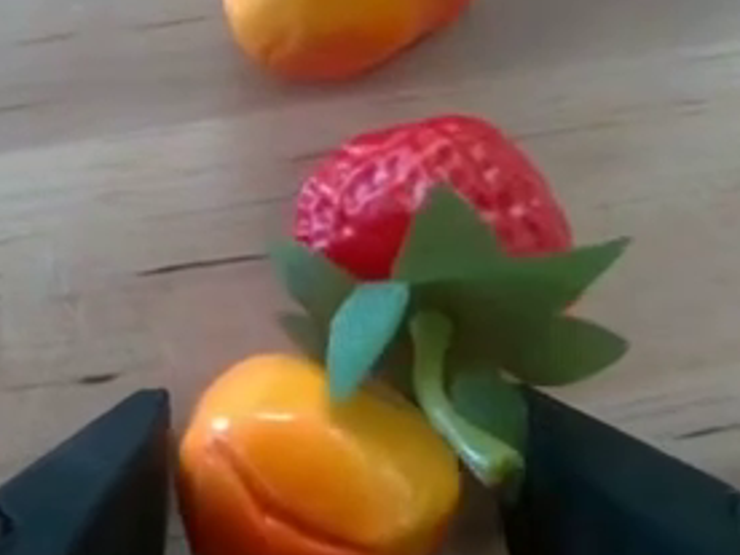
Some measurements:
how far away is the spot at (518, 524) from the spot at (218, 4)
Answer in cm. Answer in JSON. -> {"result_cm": 8.0}
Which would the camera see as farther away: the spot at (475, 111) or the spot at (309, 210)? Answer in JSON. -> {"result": "spot at (475, 111)"}
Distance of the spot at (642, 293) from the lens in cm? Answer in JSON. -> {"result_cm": 12.1}
